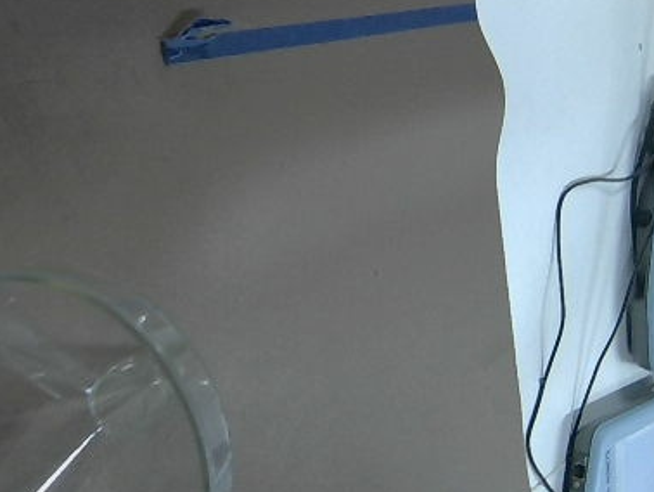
In this photo, of the spot at pixel [504, 286] and the spot at pixel [229, 314], the more distant one is the spot at pixel [504, 286].
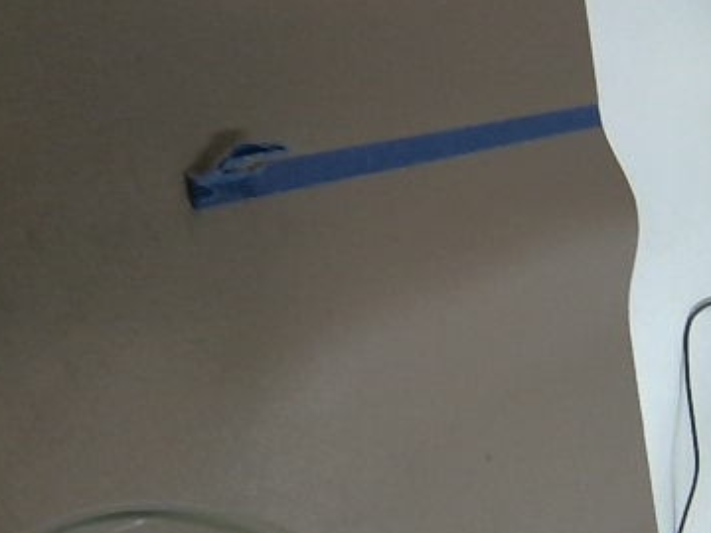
In this photo, of the spot at pixel [311, 378] and the spot at pixel [532, 376], the more distant one is the spot at pixel [532, 376].
